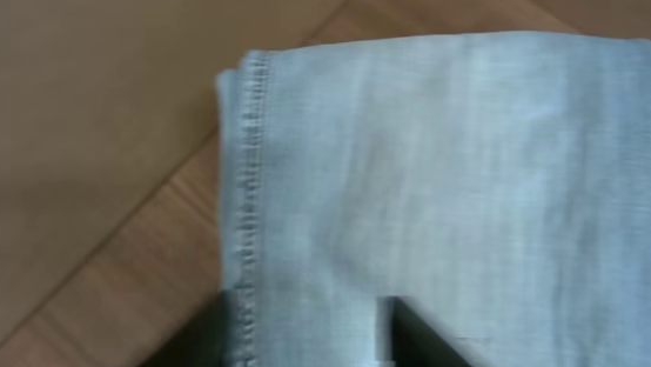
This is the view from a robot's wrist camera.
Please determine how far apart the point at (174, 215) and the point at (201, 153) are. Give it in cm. That's roughly 6.2 centimetres.
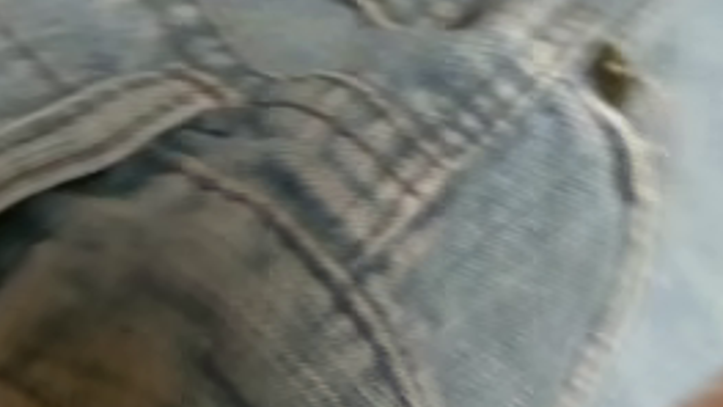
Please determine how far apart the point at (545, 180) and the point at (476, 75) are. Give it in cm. That's roughly 3.5 centimetres.
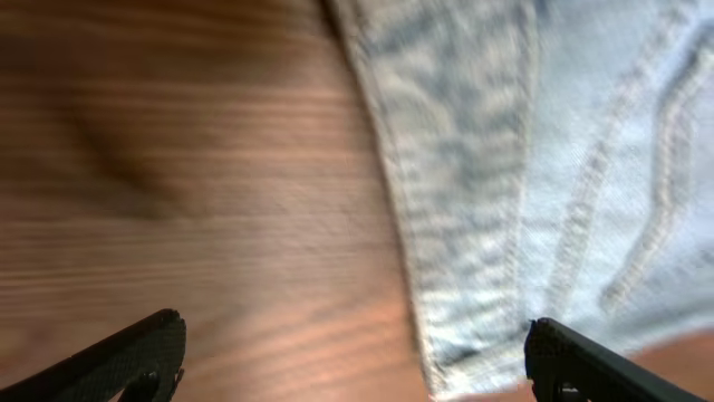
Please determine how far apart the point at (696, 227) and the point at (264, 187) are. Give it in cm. That's roughly 20.4 centimetres.
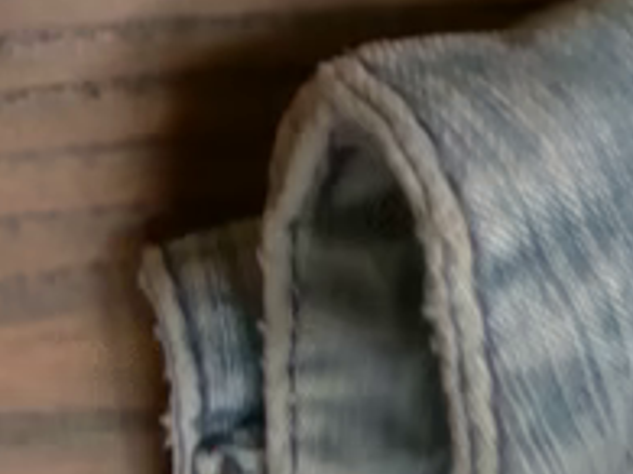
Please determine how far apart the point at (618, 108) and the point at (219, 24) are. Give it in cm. That's roughly 4.9 centimetres.
